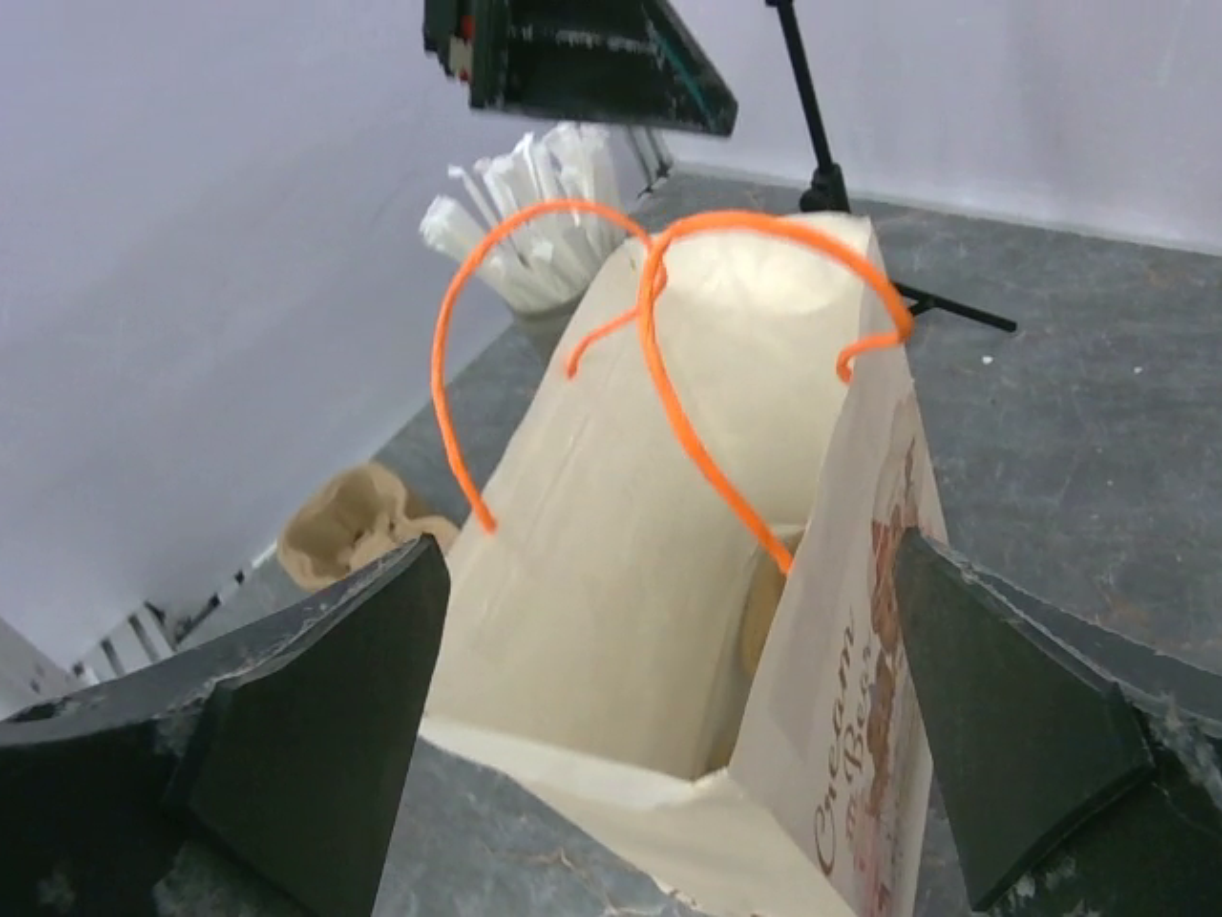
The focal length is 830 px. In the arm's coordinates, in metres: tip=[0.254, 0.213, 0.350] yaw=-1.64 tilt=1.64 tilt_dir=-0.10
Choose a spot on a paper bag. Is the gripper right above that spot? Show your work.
Paper bag: pixel (594, 606)
Spot straight below the gripper: below the image
Error right in the image ≈ -0.082 m
Error up in the image ≈ 0.092 m
Image right, in the arm's axes = (cos(yaw), sin(yaw)) = (cos(-1.64), sin(-1.64)) = (-0.069, -0.998)
Image up, in the arm's axes = (-sin(yaw), cos(yaw)) = (0.998, -0.069)
Move = error right × image right + error up × image up = -0.082 × (-0.069, -0.998) + 0.092 × (0.998, -0.069) = (0.097, 0.075) m
Target = tip + move = (0.254, 0.213) + (0.097, 0.075) = (0.351, 0.288) m
Distance to move = √(0.097² + 0.075²) = 0.123 m
Lined up (within 0.02 m)? 0.123 ≥ 0.02, so no
